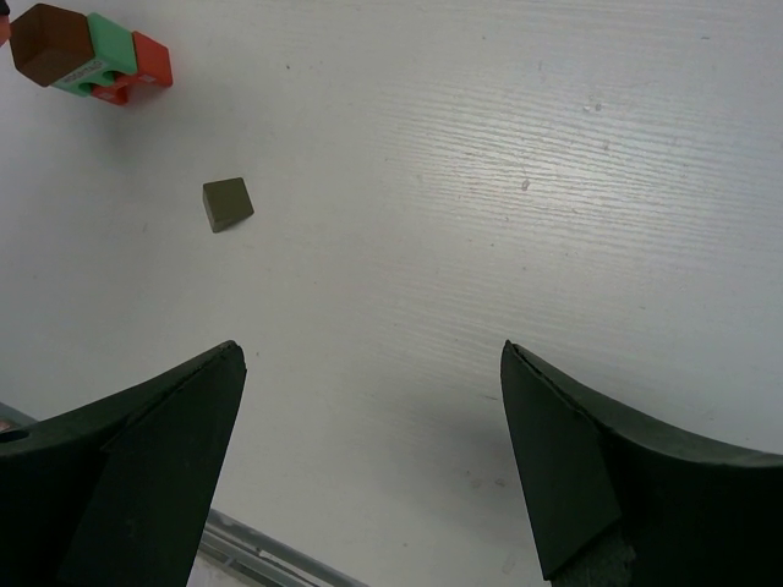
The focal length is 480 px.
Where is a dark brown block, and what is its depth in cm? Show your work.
Position in the image: (226, 201)
Edge pixels: (205, 210), (248, 195)
Size in pixels = sqrt((248 - 205)**2 + (210 - 195)**2) = 46 px
True size ~ 3.2 cm
Depth = focal length * true size / size in pixels = 480 * 3.2 / 46 = 33.4 cm
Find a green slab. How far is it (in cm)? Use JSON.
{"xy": [113, 39], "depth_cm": 32.4}
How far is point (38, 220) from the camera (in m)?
0.43
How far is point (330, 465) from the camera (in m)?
0.34
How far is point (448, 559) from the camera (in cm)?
31.0
